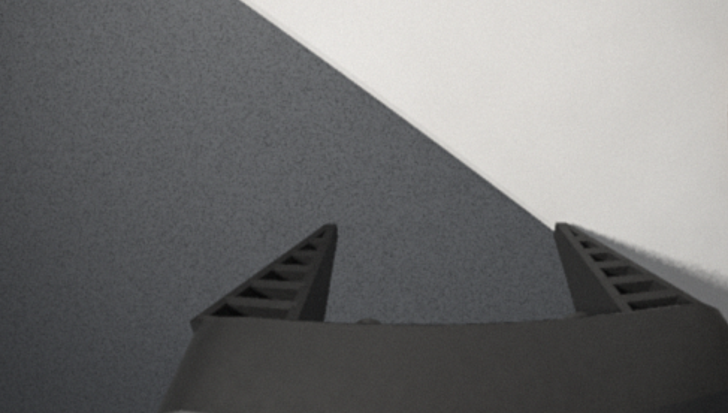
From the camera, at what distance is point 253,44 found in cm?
98.6

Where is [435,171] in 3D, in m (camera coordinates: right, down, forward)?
(0.181, -0.088, 1.108)

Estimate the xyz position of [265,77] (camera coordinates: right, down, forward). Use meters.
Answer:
(-0.242, -0.306, 1.025)

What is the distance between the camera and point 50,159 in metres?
1.218

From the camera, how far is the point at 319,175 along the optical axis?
3.756 feet

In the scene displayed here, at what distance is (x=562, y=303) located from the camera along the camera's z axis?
1.301 m

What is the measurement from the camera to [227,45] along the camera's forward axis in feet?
3.256

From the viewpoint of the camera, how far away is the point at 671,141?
0.355ft

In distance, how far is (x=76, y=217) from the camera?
1321 millimetres

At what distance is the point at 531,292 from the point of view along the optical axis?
128.5cm

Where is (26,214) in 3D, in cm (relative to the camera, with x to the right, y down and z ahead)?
(-128.1, 7.2, 135.6)

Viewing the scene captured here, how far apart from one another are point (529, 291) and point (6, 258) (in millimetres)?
2066

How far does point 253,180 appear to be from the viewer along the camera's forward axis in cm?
117.1
